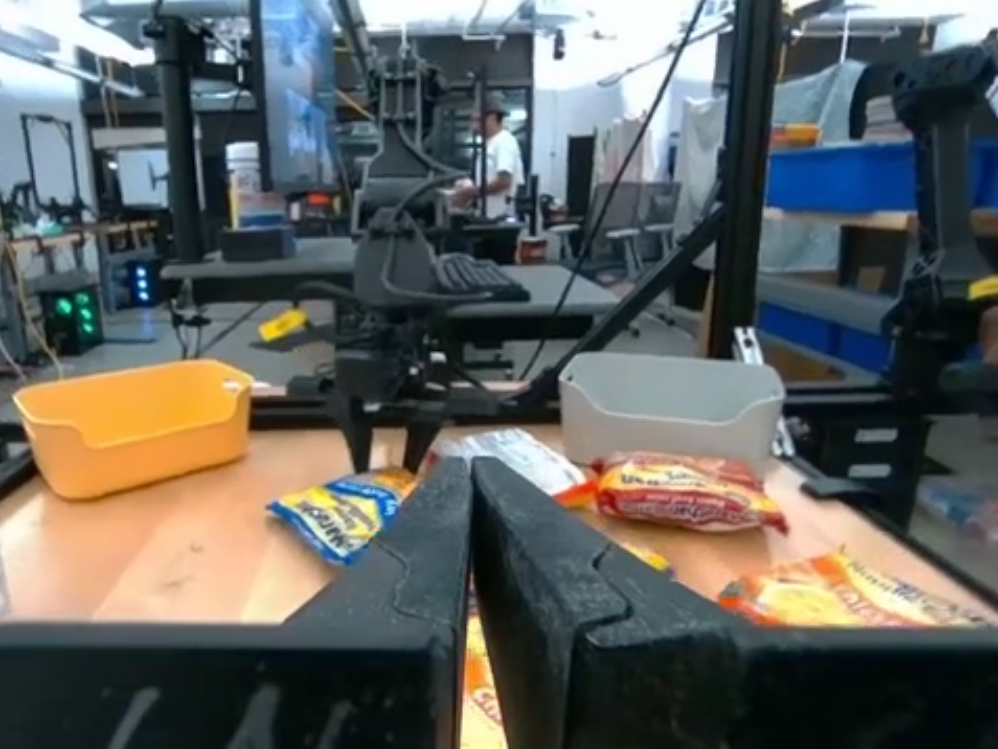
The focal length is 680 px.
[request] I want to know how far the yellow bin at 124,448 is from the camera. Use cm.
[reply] Somewhere near 58.7 centimetres.
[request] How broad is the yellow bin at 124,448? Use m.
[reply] Maybe 0.188 metres.
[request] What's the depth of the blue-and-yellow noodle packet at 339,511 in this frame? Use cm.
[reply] 51.3 centimetres or so.
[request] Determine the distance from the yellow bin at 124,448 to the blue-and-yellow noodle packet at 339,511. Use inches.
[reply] Approximately 8.4 inches.
